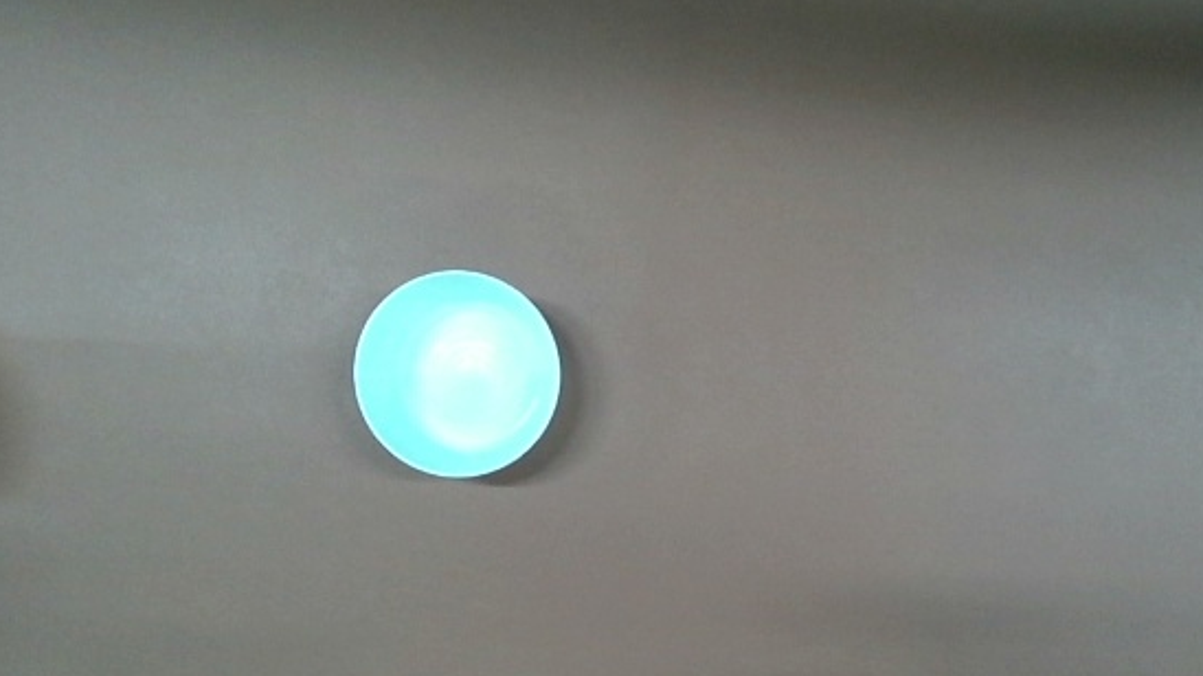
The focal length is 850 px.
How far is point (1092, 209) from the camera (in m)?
0.537
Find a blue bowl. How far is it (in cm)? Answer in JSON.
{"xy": [457, 369], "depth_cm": 53.0}
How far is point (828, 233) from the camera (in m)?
0.535
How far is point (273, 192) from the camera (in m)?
0.529
